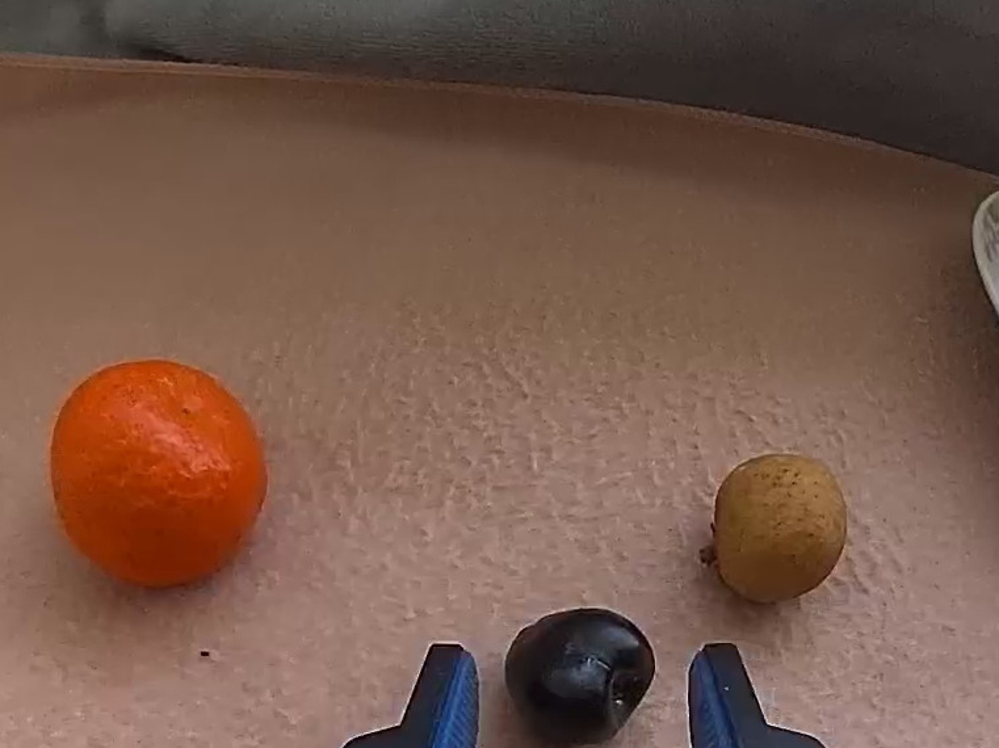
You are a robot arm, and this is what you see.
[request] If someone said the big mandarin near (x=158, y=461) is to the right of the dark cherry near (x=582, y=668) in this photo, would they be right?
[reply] no
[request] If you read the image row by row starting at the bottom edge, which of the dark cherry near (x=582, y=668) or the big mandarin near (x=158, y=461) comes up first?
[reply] the dark cherry
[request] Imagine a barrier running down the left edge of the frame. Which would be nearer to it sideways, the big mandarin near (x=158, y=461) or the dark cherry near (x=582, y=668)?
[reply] the big mandarin
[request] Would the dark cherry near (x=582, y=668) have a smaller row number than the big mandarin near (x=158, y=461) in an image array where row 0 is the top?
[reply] no
